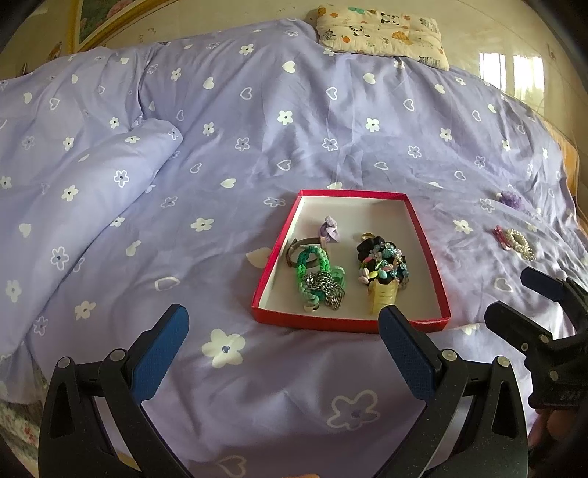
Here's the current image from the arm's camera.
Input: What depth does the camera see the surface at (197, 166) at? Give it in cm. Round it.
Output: 57 cm
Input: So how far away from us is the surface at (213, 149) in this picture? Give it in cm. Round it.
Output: 59 cm
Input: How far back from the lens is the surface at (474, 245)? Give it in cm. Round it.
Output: 29 cm
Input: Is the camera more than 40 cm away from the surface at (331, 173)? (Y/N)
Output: Y
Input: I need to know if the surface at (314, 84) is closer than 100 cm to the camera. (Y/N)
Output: Y
